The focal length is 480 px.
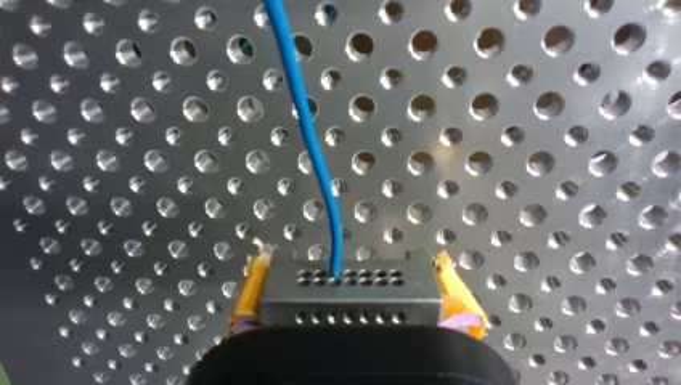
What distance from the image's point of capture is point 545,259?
183 millimetres

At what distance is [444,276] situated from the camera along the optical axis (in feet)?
0.401

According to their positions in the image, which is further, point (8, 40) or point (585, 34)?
point (8, 40)

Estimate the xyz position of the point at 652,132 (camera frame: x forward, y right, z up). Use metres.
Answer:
(0.157, 0.100, 0.024)

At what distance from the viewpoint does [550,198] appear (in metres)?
0.171

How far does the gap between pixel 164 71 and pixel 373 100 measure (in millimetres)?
73

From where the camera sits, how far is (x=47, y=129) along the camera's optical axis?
18.6 cm

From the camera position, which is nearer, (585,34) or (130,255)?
(585,34)

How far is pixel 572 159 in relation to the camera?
0.538 feet

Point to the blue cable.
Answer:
[310, 121]

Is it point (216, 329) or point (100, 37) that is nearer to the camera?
point (100, 37)

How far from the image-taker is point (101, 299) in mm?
225

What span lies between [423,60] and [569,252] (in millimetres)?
90

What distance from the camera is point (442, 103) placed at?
161mm

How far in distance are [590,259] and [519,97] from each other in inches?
2.79

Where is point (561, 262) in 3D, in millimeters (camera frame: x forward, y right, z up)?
(183, 82, -21)

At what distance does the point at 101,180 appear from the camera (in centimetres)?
19.4

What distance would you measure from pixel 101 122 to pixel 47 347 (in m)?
0.136

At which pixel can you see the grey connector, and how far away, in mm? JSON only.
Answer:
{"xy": [350, 289], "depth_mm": 114}
